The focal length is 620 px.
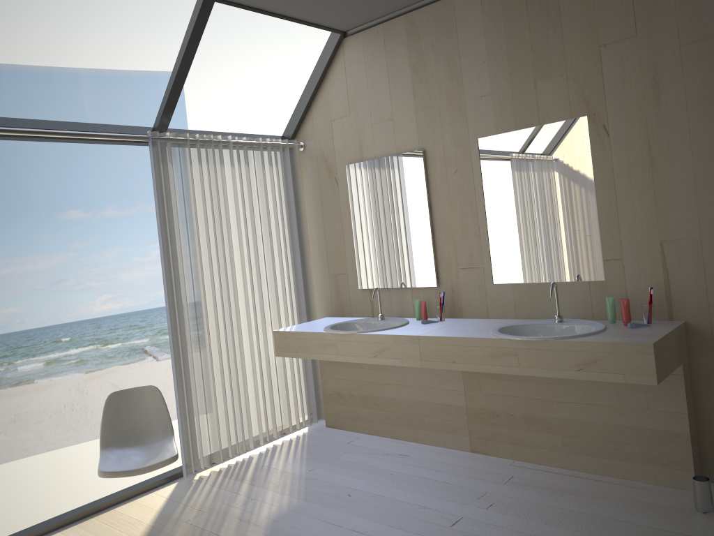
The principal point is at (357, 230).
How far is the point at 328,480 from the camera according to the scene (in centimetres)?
347

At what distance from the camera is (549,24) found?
3.32 metres

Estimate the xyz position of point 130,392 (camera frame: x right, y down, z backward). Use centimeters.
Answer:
(-121, 86, -328)

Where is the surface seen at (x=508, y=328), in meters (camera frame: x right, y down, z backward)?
(0.81, 0.52, -3.29)

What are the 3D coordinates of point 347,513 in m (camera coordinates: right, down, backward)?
(-0.05, 1.39, -3.04)

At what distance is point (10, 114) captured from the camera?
40.8ft

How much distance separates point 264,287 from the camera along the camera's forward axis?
4247 mm

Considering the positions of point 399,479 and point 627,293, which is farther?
point 399,479

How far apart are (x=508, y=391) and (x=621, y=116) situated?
5.23 ft

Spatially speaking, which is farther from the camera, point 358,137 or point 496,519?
point 358,137

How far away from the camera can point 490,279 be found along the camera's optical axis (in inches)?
144

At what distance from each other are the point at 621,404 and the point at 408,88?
2.21 m

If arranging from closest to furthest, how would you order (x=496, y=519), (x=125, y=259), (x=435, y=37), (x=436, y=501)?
(x=496, y=519), (x=436, y=501), (x=435, y=37), (x=125, y=259)

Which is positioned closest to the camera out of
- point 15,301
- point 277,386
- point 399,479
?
point 399,479

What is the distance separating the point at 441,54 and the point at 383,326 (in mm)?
1743

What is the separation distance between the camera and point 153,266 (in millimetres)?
13726

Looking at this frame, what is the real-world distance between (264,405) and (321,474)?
29.1 inches

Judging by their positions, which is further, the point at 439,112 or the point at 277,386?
the point at 277,386

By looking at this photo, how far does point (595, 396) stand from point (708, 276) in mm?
807

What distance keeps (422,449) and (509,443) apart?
0.58 meters

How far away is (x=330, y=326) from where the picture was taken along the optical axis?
4.00 metres

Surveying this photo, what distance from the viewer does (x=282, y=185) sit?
4.44m

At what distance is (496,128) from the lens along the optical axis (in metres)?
3.56
